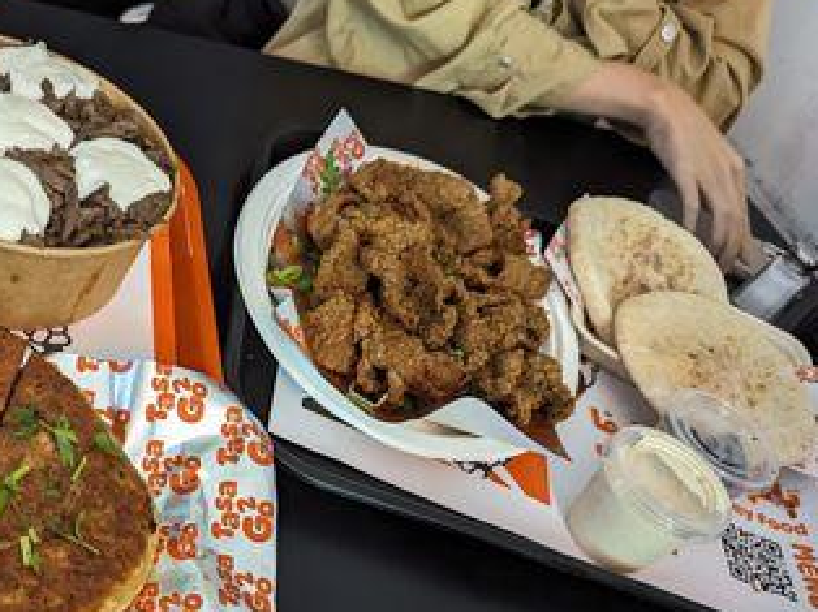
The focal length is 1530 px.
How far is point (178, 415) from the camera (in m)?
0.695
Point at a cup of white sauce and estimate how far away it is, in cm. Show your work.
Location: (647, 501)
Endpoints: (571, 535), (712, 470)
Size in the image = sqrt((712 - 571)^2 + (535 - 470)^2) = 155 px
True size ≈ 7.5 cm
Distance = focal length * true size / size in the image = 1530 * 7.5 / 155 = 74.0 cm
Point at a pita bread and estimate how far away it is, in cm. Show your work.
Location: (715, 365)
Endpoints: (621, 306), (814, 425)
Size in the image = sqrt((814 - 621)^2 + (425 - 306)^2) = 227 px
True size ≈ 12.7 cm
Distance = focal length * true size / size in the image = 1530 * 12.7 / 227 = 85.6 cm
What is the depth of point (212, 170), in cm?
86.1
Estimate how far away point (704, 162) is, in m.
1.032
